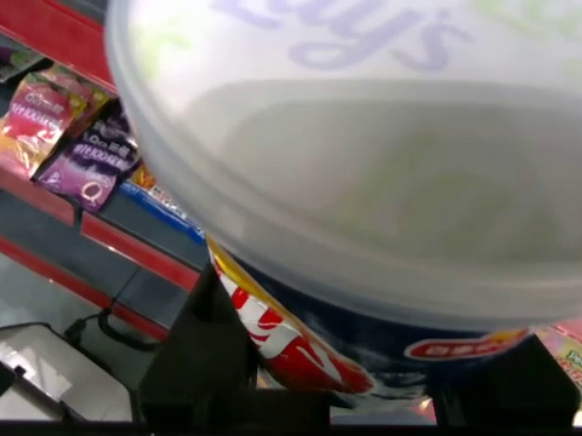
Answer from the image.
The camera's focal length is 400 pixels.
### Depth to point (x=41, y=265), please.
97.5 centimetres.

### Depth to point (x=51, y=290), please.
99.6 centimetres.

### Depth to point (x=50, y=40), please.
27.5 centimetres.

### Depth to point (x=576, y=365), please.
52.8 centimetres.

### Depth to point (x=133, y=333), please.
98.2 centimetres.

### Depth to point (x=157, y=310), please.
96.4 centimetres.

